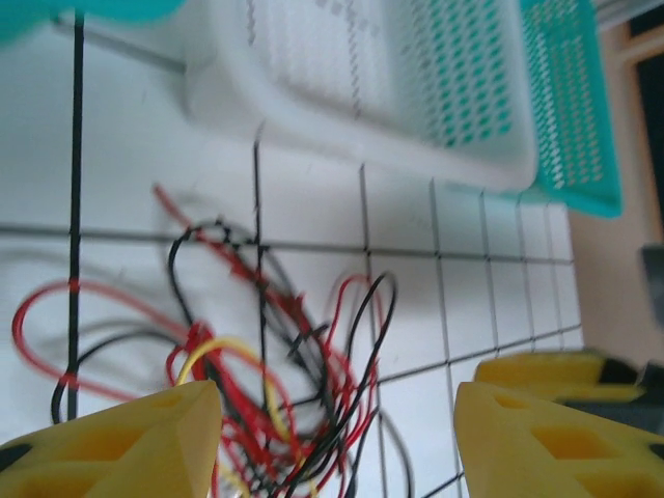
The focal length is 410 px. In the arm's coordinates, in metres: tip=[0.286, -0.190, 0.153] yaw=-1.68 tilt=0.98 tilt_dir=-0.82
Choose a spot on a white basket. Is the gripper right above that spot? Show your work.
White basket: pixel (413, 85)
Spot straight below the gripper: (124, 370)
Gap right in the picture ≈ 0.198 m
Gap up in the picture ≈ 0.229 m
Picture right, in the arm's axes = (cos(yaw), sin(yaw)) = (cos(-1.68), sin(-1.68)) = (-0.109, -0.994)
Picture up, in the arm's axes = (-sin(yaw), cos(yaw)) = (0.994, -0.109)
Move = gap right × picture right + gap up × picture up = 0.198 × (-0.109, -0.994) + 0.229 × (0.994, -0.109) = (0.206, -0.222) m
New position = tip + move = (0.286, -0.190) + (0.206, -0.222) = (0.492, -0.412) m
Length of the move = √(0.206² + (-0.222)²) = 0.303 m
Lined up (within 0.02 m)? 0.303 ≥ 0.02, so no
